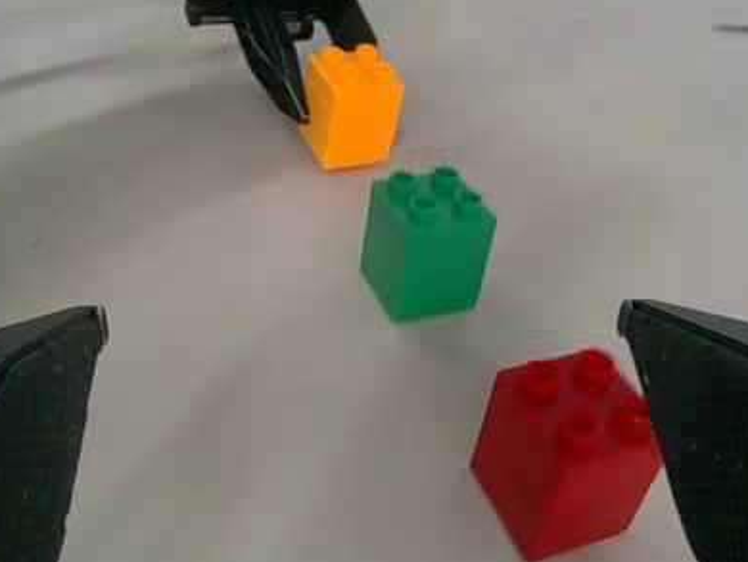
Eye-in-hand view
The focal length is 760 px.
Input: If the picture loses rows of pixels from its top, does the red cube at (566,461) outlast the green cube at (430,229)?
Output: yes
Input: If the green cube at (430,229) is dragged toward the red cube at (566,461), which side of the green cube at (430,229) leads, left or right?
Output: right
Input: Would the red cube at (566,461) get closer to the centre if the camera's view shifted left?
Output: no
